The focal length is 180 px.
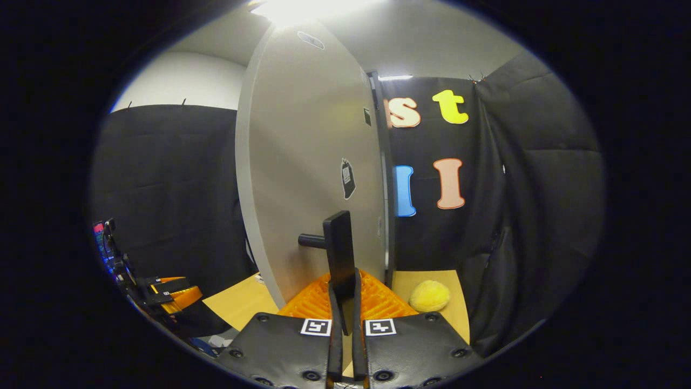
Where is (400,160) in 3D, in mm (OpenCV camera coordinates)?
(292, -232, 881)

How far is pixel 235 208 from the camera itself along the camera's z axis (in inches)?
32.03

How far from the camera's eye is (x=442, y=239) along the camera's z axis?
87.3 centimetres

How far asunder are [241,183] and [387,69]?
124.5 centimetres

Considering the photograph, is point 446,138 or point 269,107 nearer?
point 269,107

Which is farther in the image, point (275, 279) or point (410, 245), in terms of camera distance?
point (410, 245)

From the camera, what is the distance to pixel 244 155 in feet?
0.28

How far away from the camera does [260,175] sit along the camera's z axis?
0.309ft

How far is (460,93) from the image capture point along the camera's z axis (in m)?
0.71

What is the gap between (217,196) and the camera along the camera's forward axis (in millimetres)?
817

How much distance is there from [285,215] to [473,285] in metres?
1.15

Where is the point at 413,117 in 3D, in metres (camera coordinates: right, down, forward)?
(0.377, -0.522, 0.829)

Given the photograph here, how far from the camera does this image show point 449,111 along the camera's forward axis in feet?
2.51

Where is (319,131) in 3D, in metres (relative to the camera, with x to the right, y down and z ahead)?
(-0.026, -0.073, 0.152)

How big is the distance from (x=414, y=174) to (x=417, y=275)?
627 millimetres

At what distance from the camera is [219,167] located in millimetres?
804

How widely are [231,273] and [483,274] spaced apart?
1547 millimetres

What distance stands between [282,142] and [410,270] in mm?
1102

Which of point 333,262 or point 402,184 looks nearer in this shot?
point 333,262

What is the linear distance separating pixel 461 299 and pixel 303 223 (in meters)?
0.80

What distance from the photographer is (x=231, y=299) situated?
0.56 meters
